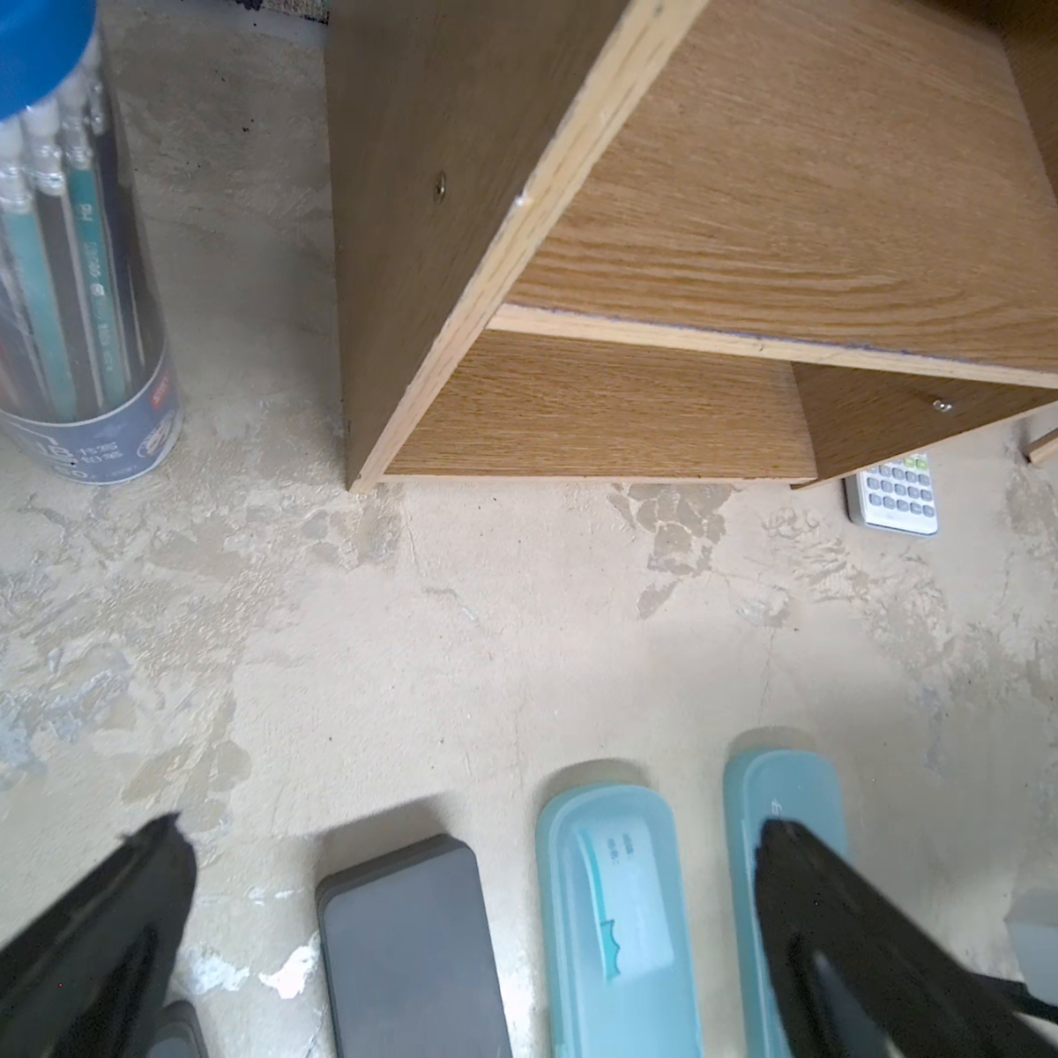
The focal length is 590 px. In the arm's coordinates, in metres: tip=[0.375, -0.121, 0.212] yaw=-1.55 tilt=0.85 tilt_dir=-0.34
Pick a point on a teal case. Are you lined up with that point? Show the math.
Teal case: pixel (615, 1016)
Where the gripper would land if lowered vertically: (322, 764)
Error right in the image ≈ 0.137 m
Error up in the image ≈ -0.104 m
Image right, in the arm's axes = (cos(yaw), sin(yaw)) = (cos(-1.55), sin(-1.55)) = (0.021, -1.000)
Image up, in the arm's axes = (-sin(yaw), cos(yaw)) = (1.000, 0.021)
Move = error right * image right + error up * image up = 0.137 * (0.021, -1.000) + (-0.104) * (1.000, 0.021) = (-0.101, -0.139) m
New position = tip + move = (0.375, -0.121) + (-0.101, -0.139) = (0.274, -0.260) m
Length of the move = sqrt((-0.101)^2 + (-0.139)^2) = 0.172 m
Lined up (within 0.02 m)? 0.172 >= 0.02, so no
